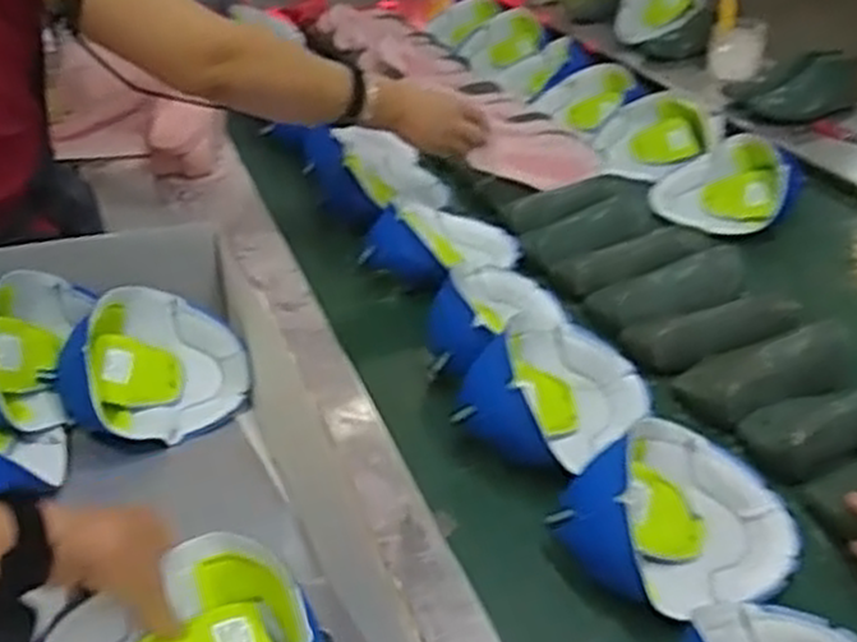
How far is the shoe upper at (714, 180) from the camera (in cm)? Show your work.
Endpoints: (672, 223), (785, 153)
True span ≈ 17.6 cm
Span in pixels = √((785 − 672)² + (223 − 153)²) = 133 px
Focal length ≈ 920 px
Distance from the camera = focal length × true span ÷ span in pixels = 920 × 17.6 ÷ 133 = 121.7 cm
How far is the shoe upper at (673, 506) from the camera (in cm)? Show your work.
Endpoints: (615, 442), (771, 598)
True span ≈ 17.4 cm
Span in pixels = √((771 − 615)² + (598 − 442)²) = 221 px
Distance from the camera = focal length × true span ÷ span in pixels = 920 × 17.4 ÷ 221 = 72.4 cm
